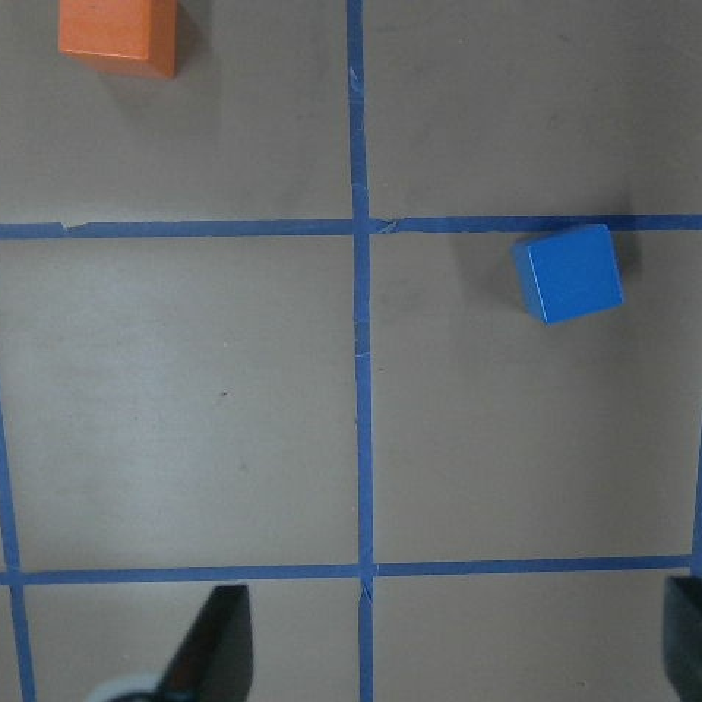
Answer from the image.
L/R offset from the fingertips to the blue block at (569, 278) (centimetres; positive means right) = +8.6
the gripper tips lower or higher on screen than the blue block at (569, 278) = lower
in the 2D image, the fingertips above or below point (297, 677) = above
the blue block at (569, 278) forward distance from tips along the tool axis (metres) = 0.251
